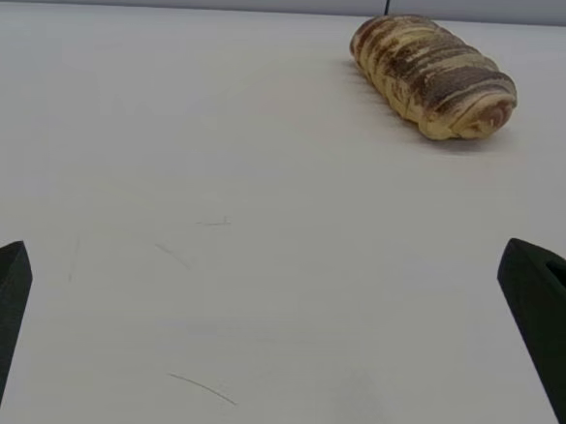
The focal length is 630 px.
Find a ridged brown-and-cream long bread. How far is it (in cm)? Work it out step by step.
Location: (443, 85)
Opposite edges: (400, 114), (461, 39)
Apparent size = √((461 − 400)² + (114 − 39)²) = 97 px
Actual size ≈ 6.5 cm
Depth = focal length × actual size ÷ apparent size = 630 × 6.5 ÷ 97 = 42.2 cm
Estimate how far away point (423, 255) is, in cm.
31.9
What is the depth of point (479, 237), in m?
0.33
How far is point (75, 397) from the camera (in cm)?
24.4
